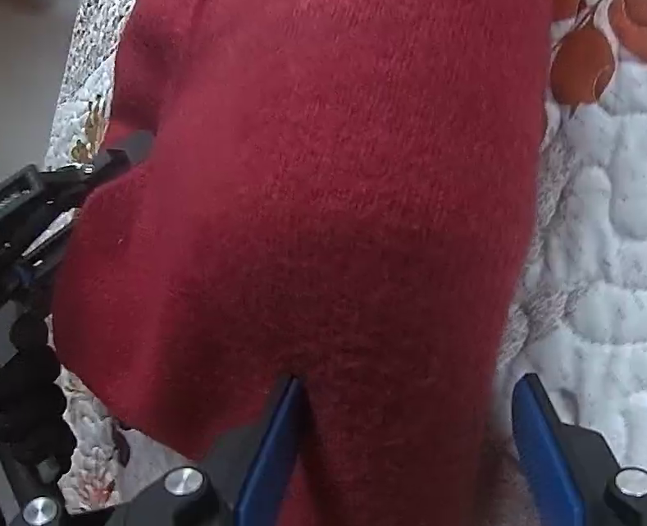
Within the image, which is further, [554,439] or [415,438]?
[415,438]

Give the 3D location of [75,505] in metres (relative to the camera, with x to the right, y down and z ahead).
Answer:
(-0.233, 0.212, 0.380)

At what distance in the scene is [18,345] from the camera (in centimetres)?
24.2

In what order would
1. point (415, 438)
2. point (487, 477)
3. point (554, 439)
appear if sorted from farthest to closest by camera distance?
point (487, 477)
point (415, 438)
point (554, 439)

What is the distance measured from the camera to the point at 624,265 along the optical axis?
0.341 ft

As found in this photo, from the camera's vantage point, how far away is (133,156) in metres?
0.26

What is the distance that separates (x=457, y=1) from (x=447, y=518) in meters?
0.12

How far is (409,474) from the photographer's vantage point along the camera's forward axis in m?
0.11

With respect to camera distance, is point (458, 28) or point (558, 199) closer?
point (458, 28)

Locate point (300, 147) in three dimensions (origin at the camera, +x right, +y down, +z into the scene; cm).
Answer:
(-0.5, -2.5, 10.9)

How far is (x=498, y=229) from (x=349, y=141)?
35mm

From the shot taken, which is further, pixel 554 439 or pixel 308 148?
pixel 308 148

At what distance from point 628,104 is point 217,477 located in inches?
4.93

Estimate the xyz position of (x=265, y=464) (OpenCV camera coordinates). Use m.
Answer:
(-0.012, 0.038, 0.091)

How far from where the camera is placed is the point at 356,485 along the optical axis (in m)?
0.11

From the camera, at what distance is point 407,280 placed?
0.10 metres

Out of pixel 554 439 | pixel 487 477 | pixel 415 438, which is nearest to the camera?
pixel 554 439

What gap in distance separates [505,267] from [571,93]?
5.7 centimetres

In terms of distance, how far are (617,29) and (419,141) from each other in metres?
0.07

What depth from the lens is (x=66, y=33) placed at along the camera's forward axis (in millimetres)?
1774

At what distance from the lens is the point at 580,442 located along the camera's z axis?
82 mm

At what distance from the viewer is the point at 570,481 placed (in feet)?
0.24

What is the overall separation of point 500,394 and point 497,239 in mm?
49
